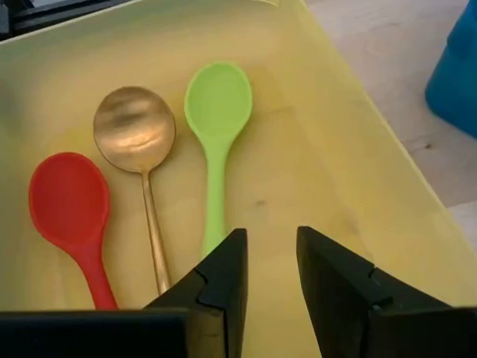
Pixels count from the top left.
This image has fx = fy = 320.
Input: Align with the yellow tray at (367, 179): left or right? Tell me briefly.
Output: To center on the yellow tray at (367, 179), the arm must translate right.
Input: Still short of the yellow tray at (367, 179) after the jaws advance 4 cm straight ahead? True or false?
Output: true
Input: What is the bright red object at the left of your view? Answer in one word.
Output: Spoon
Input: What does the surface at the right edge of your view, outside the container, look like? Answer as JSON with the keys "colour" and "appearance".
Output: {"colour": "light brown", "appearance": "wood-like"}
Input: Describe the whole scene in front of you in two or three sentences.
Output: A pale yellow tray holds three spoons side by side: a red one, a copper-coloured metallic one and a light green one. My black gripper fingers reach in from the bottom of the view. Part of a blue object is visible outside the tray at the upper right, on a light wood-like surface.
